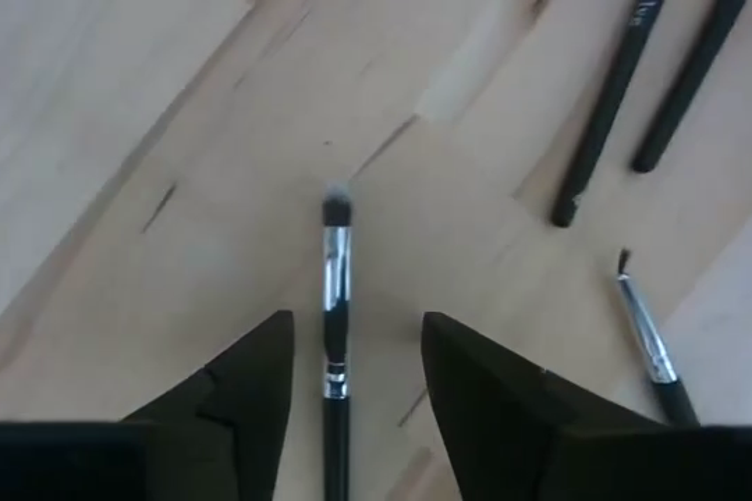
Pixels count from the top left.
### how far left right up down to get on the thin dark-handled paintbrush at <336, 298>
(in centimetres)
Left: 0.7cm and up: 1.0cm

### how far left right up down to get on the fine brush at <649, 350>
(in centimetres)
Right: 7.3cm and down: 0.6cm

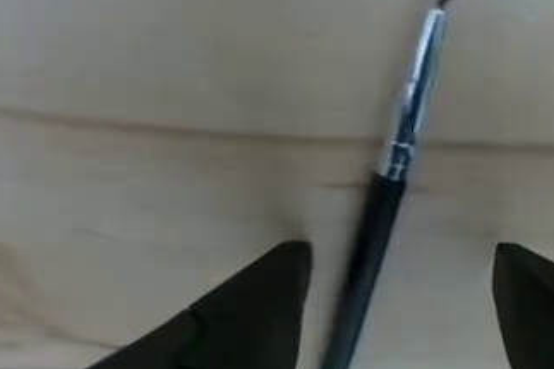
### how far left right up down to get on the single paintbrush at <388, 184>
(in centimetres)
Left: 0.3cm and up: 1.7cm

